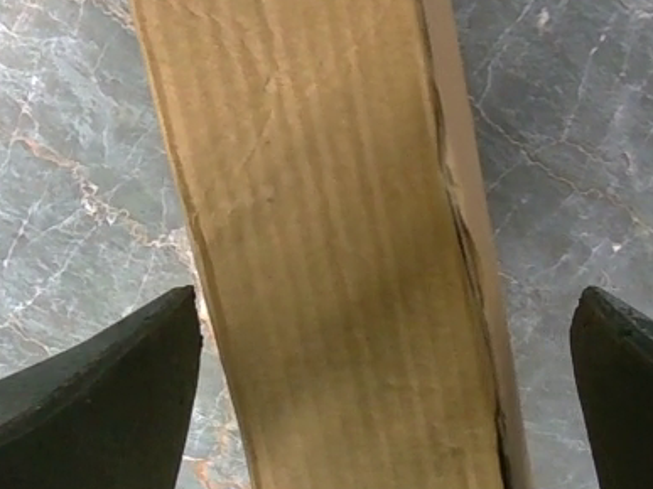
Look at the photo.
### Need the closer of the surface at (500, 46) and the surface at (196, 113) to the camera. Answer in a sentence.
Measured from the camera, the closer of the surface at (500, 46) and the surface at (196, 113) is the surface at (196, 113).

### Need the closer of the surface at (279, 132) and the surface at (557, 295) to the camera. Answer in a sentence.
Measured from the camera, the closer of the surface at (279, 132) and the surface at (557, 295) is the surface at (279, 132).

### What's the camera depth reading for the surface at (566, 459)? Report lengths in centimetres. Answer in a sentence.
Along the camera's viewing axis, the surface at (566, 459) is 26.1 centimetres out.

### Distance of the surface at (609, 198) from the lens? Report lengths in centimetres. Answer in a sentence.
The distance between the lens and the surface at (609, 198) is 23.3 centimetres.

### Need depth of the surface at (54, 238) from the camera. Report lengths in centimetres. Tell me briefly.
The surface at (54, 238) is at a depth of 22.7 centimetres.

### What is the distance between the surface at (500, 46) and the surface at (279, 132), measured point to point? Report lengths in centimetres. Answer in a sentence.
The surface at (500, 46) and the surface at (279, 132) sit about 11.7 centimetres from each other.

